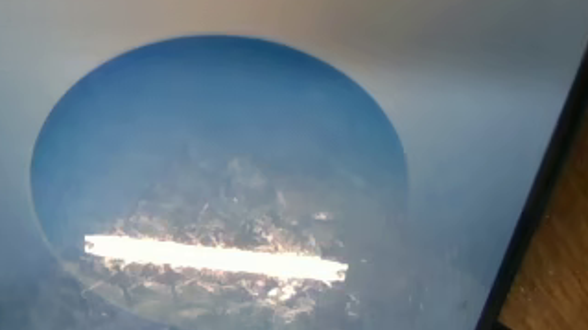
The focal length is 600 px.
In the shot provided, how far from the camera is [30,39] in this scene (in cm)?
5.9

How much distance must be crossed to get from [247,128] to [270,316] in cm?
3.0

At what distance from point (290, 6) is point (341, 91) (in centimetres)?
1.1

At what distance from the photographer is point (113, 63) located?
0.200ft

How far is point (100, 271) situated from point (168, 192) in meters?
0.02

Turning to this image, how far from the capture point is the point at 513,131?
69mm

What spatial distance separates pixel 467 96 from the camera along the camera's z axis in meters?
0.07

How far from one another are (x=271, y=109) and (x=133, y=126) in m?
0.02

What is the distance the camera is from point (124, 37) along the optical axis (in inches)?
2.33

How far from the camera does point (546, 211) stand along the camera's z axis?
9.0 cm

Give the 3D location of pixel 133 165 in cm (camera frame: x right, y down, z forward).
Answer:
(-1.9, 0.0, 6.8)

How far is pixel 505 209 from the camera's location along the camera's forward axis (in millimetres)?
76

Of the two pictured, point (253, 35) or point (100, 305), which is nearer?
point (253, 35)

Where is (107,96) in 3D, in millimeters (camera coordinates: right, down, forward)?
(-20, -7, 63)

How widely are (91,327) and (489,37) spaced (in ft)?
0.21

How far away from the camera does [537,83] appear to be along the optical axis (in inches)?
2.60

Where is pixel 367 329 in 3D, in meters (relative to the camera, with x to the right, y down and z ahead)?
(0.010, 0.023, 0.086)

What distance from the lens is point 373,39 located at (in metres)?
0.06

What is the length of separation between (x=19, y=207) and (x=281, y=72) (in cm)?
3.7

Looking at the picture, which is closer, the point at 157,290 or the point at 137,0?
the point at 137,0

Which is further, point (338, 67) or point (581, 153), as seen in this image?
point (581, 153)
